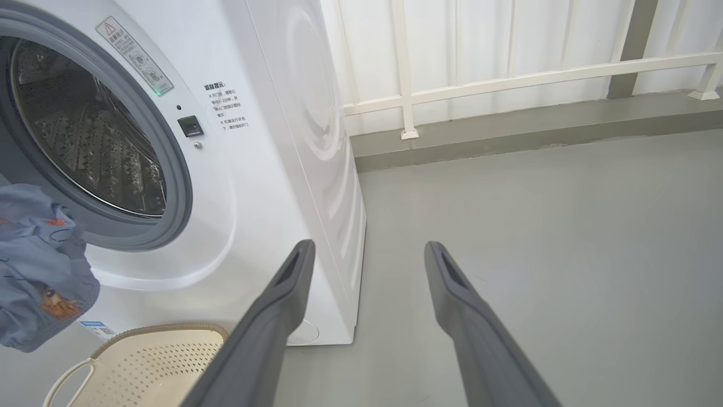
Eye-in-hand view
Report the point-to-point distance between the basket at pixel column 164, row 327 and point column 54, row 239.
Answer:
11.9 inches
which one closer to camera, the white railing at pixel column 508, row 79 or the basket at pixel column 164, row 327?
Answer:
the basket
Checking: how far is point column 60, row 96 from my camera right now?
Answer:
20.1 inches
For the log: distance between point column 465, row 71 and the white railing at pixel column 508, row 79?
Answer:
6.1 inches
